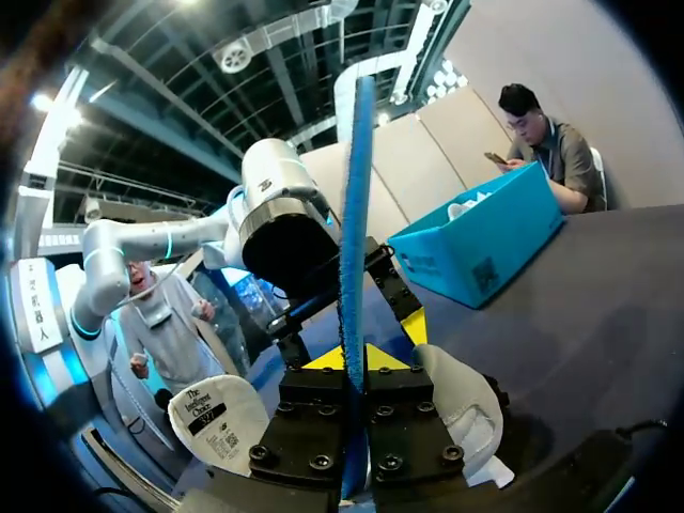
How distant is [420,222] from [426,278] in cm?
24.3

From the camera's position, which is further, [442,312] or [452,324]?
[442,312]

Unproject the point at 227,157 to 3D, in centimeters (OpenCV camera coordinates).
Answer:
(-357.5, -289.6, 495.4)

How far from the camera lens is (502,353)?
19.8 cm

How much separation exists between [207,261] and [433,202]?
212.8cm

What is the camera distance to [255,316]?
2.104 metres

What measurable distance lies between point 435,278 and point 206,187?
7.162 meters

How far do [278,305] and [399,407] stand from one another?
7.274 feet

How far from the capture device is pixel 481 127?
1869 mm

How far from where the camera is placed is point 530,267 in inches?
11.72

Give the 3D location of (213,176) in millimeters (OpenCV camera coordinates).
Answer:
(-4088, -2445, 5112)

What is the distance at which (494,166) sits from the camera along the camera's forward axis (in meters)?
1.977

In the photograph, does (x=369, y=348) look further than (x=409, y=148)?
No

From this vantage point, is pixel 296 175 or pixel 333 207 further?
pixel 333 207

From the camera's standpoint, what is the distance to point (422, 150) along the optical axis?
2143 millimetres

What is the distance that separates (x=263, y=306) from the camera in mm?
2105

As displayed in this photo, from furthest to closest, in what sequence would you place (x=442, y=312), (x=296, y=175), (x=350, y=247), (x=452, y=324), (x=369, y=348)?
(x=442, y=312)
(x=452, y=324)
(x=296, y=175)
(x=369, y=348)
(x=350, y=247)

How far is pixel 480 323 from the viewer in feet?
0.907

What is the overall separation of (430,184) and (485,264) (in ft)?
6.951

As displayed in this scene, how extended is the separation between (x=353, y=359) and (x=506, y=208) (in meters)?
0.356

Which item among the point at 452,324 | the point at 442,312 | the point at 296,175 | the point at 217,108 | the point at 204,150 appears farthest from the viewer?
the point at 204,150

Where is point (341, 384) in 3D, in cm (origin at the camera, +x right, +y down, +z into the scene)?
(-0.6, 4.4, 7.3)

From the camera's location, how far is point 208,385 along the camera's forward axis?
10.7 centimetres
